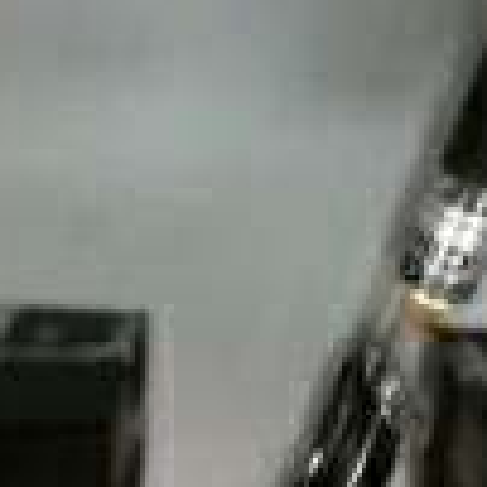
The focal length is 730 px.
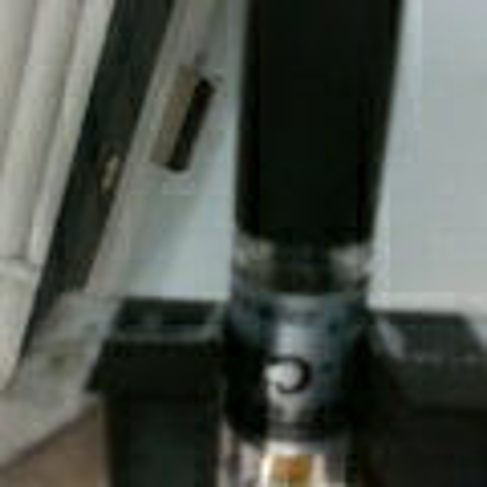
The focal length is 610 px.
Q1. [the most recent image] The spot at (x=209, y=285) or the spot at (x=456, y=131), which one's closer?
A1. the spot at (x=456, y=131)

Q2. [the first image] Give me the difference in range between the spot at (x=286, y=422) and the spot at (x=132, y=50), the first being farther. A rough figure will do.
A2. 26 millimeters

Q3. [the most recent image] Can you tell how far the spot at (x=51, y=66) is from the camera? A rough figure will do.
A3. 158 millimeters

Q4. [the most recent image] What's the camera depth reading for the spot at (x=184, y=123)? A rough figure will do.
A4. 216 millimeters

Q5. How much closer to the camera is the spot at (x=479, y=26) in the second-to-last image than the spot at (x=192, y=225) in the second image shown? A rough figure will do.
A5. 172 millimeters

